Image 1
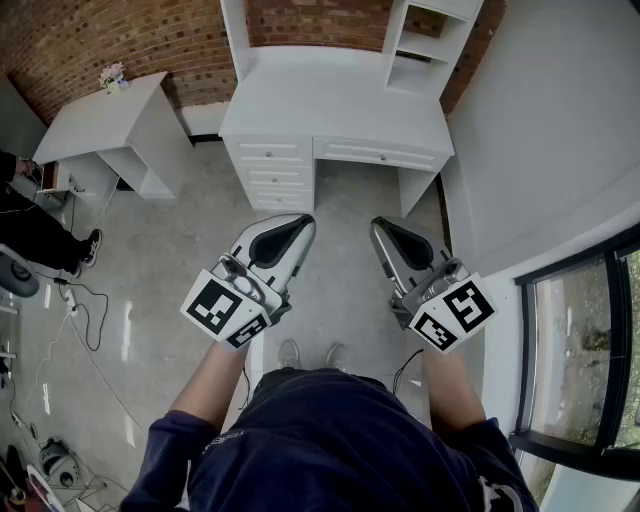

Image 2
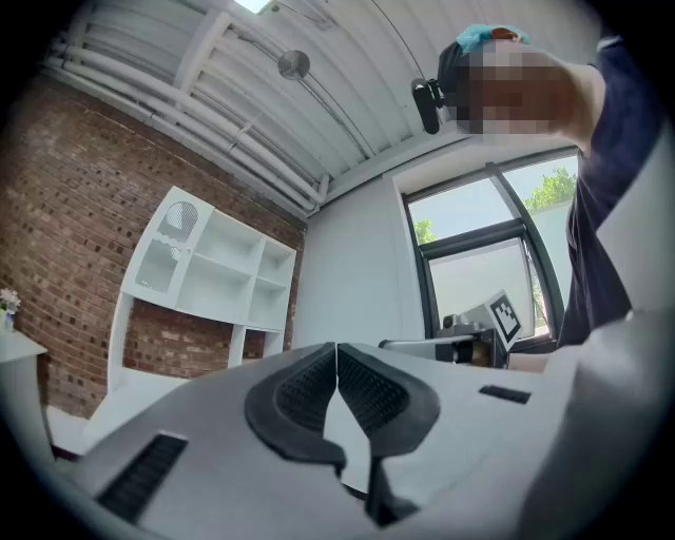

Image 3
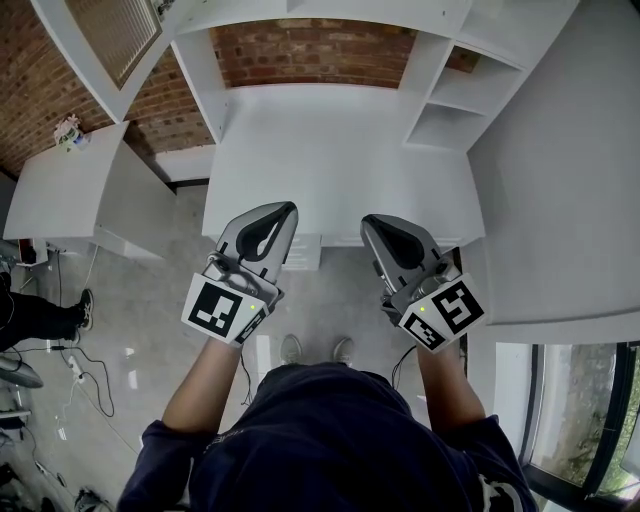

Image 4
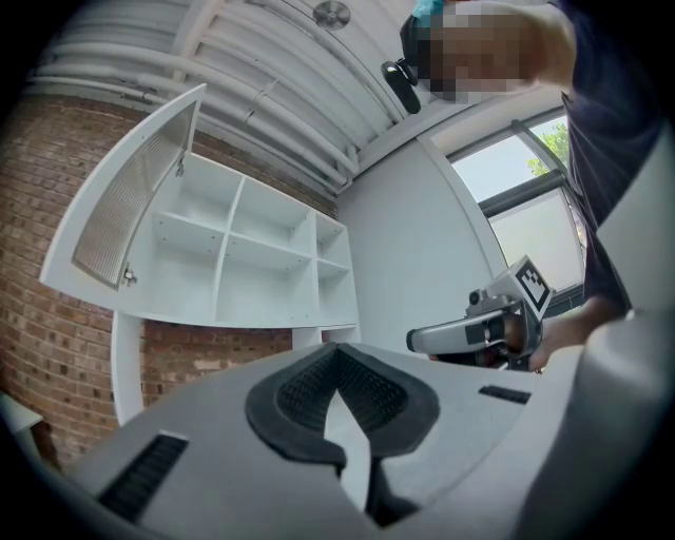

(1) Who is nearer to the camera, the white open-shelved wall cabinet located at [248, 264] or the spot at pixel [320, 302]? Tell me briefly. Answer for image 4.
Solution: The white open-shelved wall cabinet located at [248, 264] is closest.
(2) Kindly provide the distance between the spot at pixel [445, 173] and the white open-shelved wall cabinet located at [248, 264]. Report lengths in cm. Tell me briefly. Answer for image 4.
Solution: ~143.6cm
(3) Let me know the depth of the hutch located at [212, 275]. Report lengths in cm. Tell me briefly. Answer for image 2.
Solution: It's roughly 95.7cm from the lens.
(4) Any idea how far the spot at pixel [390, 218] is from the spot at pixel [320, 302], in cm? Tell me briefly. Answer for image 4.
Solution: Roughly 85.4cm in a straight line.
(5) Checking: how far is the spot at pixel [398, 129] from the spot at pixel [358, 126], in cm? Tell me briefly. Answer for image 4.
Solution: ~38.4cm
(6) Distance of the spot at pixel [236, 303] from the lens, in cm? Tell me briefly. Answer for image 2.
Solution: That's 100.9cm.
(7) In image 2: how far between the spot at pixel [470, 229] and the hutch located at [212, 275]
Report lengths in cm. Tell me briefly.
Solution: About 203.6cm apart.
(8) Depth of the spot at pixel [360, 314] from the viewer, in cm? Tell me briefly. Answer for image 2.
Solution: 109.7cm from the camera.
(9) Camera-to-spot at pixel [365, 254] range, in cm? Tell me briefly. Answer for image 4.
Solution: Around 133.6cm.
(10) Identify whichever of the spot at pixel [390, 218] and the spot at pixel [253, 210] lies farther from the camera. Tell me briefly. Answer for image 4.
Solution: The more distant is the spot at pixel [390, 218].
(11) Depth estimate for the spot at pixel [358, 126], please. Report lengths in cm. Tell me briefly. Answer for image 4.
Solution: Maybe 121.8cm.
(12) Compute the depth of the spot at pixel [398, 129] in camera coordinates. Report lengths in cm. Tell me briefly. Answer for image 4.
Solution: Around 116.8cm.
